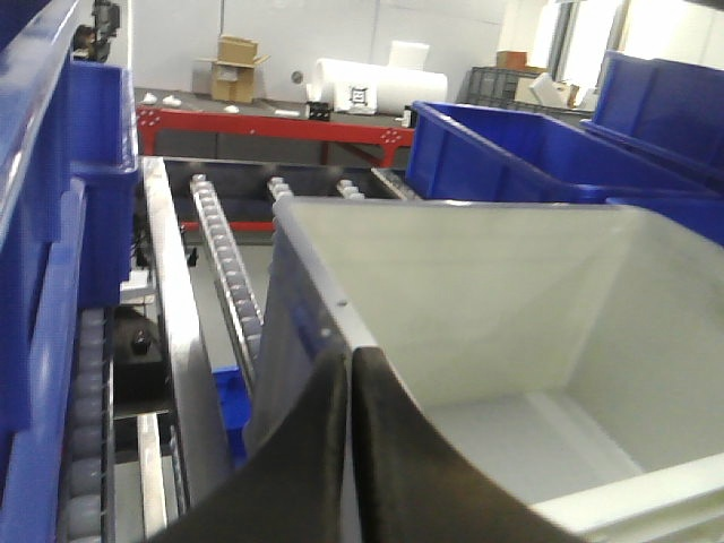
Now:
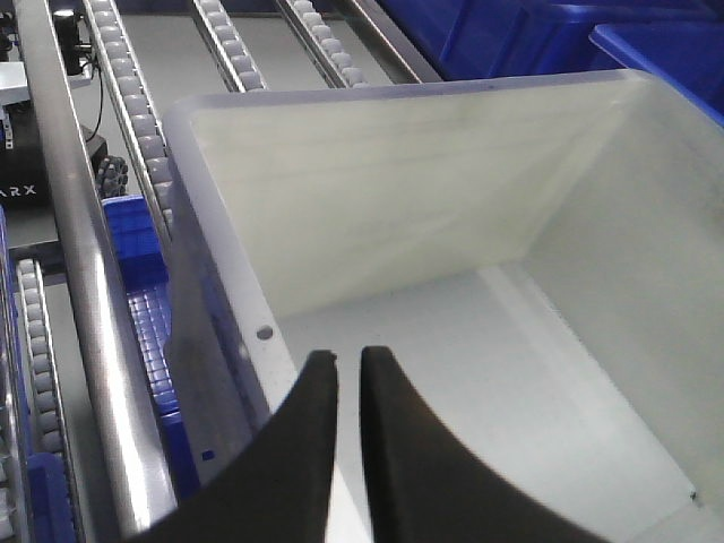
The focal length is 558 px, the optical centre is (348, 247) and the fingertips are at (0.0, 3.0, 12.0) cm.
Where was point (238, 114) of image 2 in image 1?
[320, 209]
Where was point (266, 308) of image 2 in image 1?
[342, 293]
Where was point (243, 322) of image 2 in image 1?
[327, 299]
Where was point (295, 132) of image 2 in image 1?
[360, 228]
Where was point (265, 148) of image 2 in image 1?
[338, 238]
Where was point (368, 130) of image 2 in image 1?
[414, 231]
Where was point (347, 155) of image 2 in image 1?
[399, 251]
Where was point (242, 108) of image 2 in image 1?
[323, 204]
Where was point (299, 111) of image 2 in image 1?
[362, 211]
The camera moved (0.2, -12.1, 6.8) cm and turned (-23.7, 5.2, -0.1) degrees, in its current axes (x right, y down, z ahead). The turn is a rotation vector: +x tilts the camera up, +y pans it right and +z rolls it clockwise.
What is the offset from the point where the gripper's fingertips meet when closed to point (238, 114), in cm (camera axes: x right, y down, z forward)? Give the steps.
Same point in image 1: (320, 209)
Lens distortion: small
Corrected for the turn = (320, 209) rotated by (23.7, -5.2, 0.1) degrees = (262, -47)
Disparity in y = -47 - 114 = -161 px
Pixels from centre = -47 - 247 = -294 px
Depth = (focal length * move down - pixels from centre * move ahead) / disparity = (558 * (-12.1) - (-294) * 6.8) / (-161) = (-6751.8 - (-1999.2)) / (-161) = -4752.6 / (-161) = 29.5 cm
Right of the camera = (x - centre x) * depth / focal length = (238 - 348) * 29.5 / 558 = -5.8 cm
Down from the camera = (y - centre y) * depth / focal length = (114 - 247) * 29.5 / 558 = -7.0 cm
From the fingertips = (right, down, depth) - fingertips = (-5.8, -7.0, 29.5) - (0.0, 3.0, 12.0) = (-5.8, -10.0, 17.5) cm
Is that point where the fingertips would close? no
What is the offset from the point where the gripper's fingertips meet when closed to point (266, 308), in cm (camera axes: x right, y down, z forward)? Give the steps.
Same point in image 1: (342, 293)
Lens distortion: small
Corrected for the turn = (342, 293) rotated by (23.7, -5.2, 0.1) degrees = (289, 54)
Disparity in y = 54 - 308 = -254 px
Pixels from centre = 54 - 247 = -193 px
Depth = (focal length * move down - pixels from centre * move ahead) / disparity = (558 * (-12.1) - (-193) * 6.8) / (-254) = (-6751.8 - (-1312.4)) / (-254) = -5439.4 / (-254) = 21.4 cm
Right of the camera = (x - centre x) * depth / focal length = (266 - 348) * 21.4 / 558 = -3.1 cm
Down from the camera = (y - centre y) * depth / focal length = (308 - 247) * 21.4 / 558 = 2.3 cm
From the fingertips = (right, down, depth) - fingertips = (-3.1, 2.3, 21.4) - (0.0, 3.0, 12.0) = (-3.1, -0.7, 9.4) cm
Is that point where the fingertips would close? no
